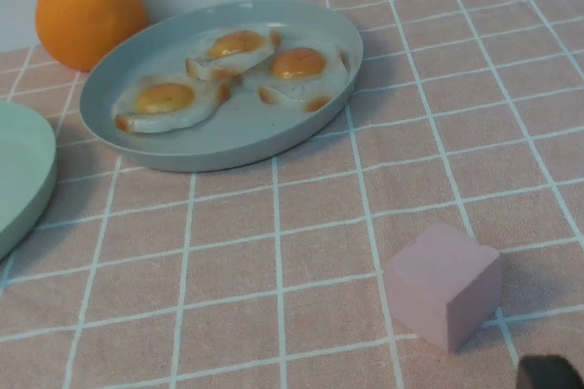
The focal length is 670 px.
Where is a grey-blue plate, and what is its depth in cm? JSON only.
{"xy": [252, 129], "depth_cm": 42.1}
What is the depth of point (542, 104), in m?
0.398
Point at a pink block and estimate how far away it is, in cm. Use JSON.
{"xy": [445, 270], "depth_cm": 26.6}
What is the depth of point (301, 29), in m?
0.502
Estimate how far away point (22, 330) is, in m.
0.326
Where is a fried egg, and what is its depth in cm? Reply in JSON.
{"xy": [167, 101], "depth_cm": 44.5}
